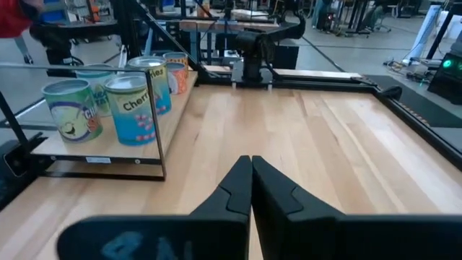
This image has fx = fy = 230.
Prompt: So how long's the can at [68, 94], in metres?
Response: approximately 0.101 meters

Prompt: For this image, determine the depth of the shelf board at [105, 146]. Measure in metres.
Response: approximately 0.369 meters

